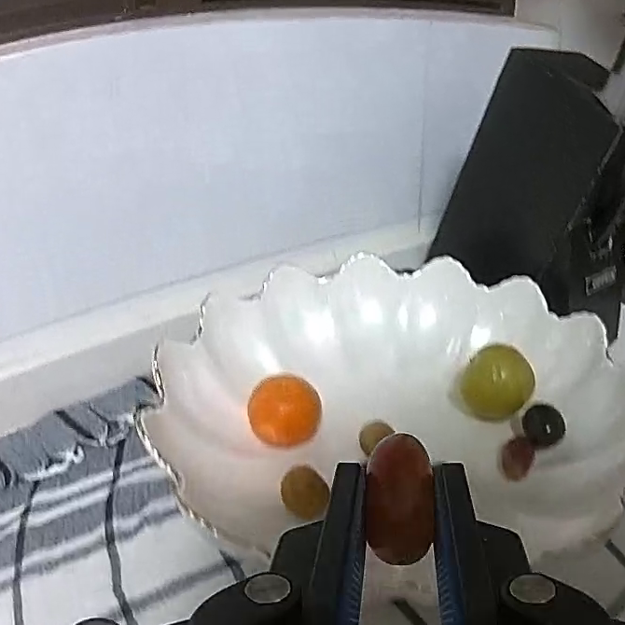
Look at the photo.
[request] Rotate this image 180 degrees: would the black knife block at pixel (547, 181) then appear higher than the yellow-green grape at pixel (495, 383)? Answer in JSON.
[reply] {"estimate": "no"}
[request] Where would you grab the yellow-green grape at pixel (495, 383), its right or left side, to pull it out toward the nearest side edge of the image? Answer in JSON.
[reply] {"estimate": "right"}
